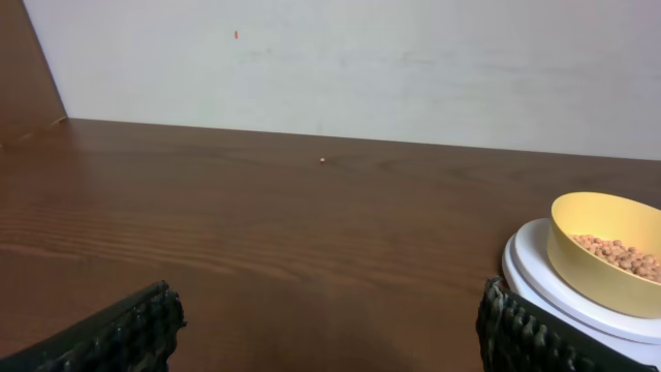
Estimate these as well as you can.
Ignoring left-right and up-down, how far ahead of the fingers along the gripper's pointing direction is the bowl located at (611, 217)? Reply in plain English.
Depth-wise, along the approach, the bowl located at (611, 217) lies in front of the fingers by 197 millimetres.
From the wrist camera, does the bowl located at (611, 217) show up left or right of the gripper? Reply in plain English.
Relative to my fingers, the bowl located at (611, 217) is on my right.
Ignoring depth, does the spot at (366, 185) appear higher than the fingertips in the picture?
Yes.
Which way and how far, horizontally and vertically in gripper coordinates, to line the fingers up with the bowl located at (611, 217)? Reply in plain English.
The in-plane displacement from the gripper axis to the bowl located at (611, 217) amounts to 262 millimetres to the right and 91 millimetres down.
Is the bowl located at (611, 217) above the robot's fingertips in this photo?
Yes.
